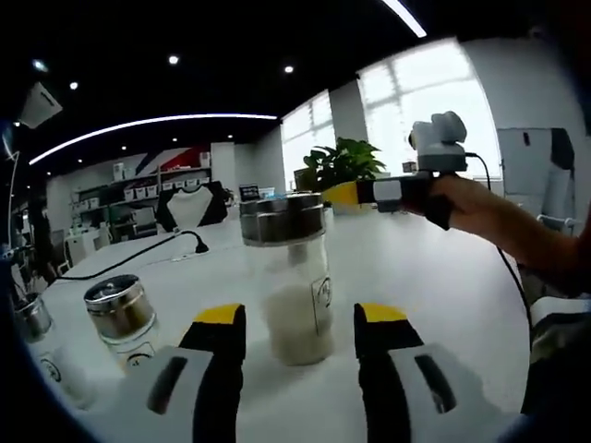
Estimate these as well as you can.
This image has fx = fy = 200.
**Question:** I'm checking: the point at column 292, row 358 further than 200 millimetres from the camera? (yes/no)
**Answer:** No

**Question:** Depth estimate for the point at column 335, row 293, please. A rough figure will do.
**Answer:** 224 millimetres

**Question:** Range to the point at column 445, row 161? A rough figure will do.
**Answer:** 162 millimetres

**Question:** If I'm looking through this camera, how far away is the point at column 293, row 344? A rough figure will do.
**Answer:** 115 millimetres

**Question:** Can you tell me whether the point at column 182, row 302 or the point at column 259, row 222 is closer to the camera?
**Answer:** The point at column 259, row 222

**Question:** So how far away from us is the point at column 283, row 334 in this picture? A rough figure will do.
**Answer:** 115 millimetres

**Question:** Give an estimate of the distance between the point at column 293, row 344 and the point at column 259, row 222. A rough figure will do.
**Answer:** 87 millimetres

